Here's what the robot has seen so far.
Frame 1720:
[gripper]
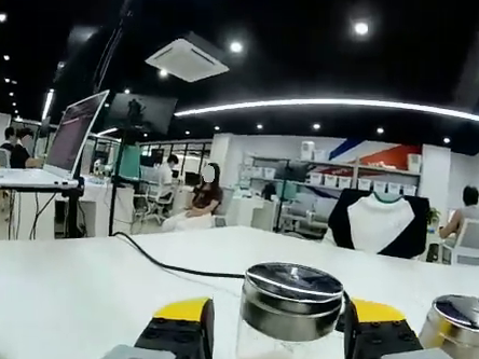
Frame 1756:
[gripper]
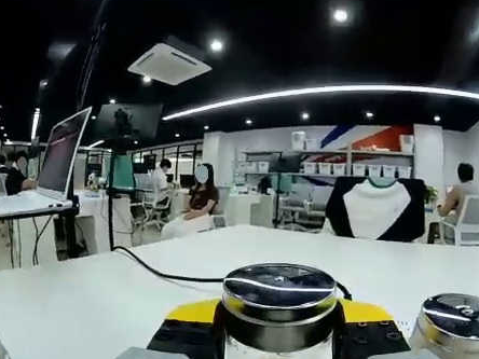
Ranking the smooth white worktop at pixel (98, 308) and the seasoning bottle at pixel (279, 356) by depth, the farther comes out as the smooth white worktop.
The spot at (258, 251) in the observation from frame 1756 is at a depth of 59 centimeters.
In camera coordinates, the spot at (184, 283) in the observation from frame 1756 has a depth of 37 centimeters.
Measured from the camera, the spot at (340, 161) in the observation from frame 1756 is 451 centimeters away.
